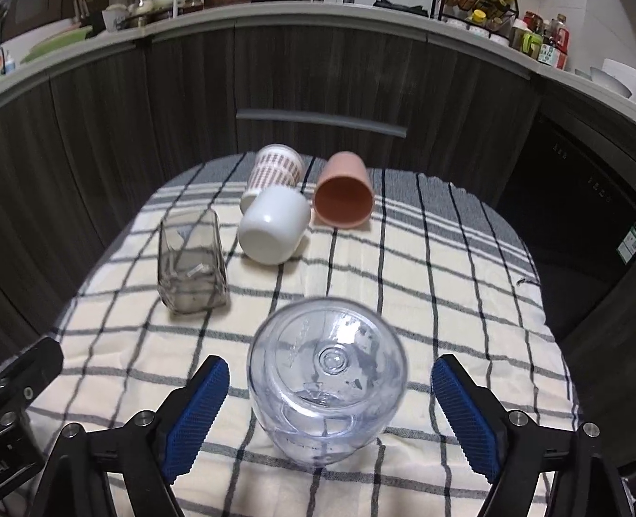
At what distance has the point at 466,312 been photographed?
0.937 ft

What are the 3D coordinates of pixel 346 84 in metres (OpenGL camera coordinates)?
(0.085, 0.562, -0.810)

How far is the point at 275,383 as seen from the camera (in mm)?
105

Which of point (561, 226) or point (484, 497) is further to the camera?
point (561, 226)

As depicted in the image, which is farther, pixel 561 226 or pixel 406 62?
pixel 406 62

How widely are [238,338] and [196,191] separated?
0.276 metres

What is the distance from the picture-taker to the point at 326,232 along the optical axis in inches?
14.37

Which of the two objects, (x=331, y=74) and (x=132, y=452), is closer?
(x=132, y=452)

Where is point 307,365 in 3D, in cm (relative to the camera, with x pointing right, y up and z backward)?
(-0.4, -4.2, -10.8)

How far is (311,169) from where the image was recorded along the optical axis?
0.483 metres

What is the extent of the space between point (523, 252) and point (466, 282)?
15.9 cm

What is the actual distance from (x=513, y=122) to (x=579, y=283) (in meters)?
0.595

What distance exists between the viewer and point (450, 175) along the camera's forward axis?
0.954 metres

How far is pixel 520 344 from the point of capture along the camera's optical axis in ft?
0.833

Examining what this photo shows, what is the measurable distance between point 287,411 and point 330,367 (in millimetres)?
25

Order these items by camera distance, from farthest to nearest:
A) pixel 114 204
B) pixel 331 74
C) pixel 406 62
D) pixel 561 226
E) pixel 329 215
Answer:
pixel 114 204 → pixel 331 74 → pixel 406 62 → pixel 561 226 → pixel 329 215

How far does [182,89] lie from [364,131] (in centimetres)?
69.7

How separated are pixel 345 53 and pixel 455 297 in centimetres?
81.4

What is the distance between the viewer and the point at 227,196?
1.353ft

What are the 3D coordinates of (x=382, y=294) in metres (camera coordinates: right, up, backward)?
(0.068, -0.038, -0.300)

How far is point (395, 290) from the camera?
304 mm

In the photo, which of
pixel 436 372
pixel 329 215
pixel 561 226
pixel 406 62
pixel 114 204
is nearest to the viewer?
pixel 436 372

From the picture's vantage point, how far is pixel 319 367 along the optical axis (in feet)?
0.352
